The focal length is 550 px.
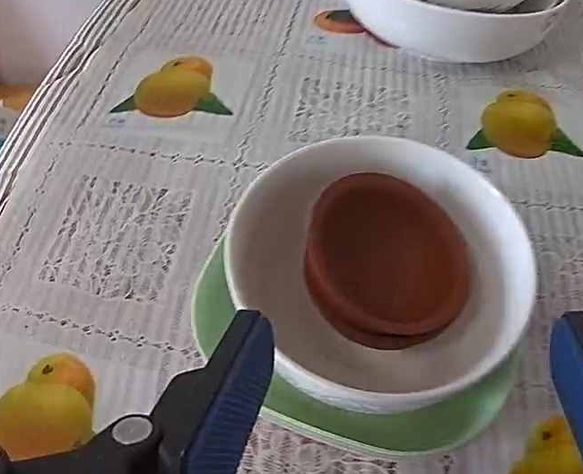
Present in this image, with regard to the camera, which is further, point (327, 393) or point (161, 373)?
point (161, 373)

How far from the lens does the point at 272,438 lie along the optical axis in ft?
0.793

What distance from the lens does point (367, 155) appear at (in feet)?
0.799

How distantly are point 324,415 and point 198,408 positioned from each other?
13.0 centimetres

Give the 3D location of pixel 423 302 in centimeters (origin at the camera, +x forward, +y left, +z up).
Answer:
(22.2, -5.4, -2.8)

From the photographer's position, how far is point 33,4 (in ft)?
1.938

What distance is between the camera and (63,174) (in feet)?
1.101

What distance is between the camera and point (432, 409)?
209 millimetres

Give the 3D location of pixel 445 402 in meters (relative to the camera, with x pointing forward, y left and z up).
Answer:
(0.210, -0.059, -0.068)

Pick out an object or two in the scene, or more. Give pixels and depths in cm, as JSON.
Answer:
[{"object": "green plate", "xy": [413, 424], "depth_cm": 20.5}, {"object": "white bowl", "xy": [493, 231], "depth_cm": 22.9}, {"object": "brown clay bowl", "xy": [390, 262], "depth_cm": 23.0}]

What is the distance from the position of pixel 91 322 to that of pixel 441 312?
177mm

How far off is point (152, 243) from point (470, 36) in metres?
0.249

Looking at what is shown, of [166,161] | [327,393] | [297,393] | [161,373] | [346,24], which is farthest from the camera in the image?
[346,24]

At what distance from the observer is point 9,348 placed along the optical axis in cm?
26.4

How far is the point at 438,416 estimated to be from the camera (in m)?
0.207

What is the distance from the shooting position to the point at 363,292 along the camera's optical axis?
0.219m

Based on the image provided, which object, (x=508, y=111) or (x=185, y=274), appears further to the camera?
(x=508, y=111)

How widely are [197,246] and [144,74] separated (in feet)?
0.538
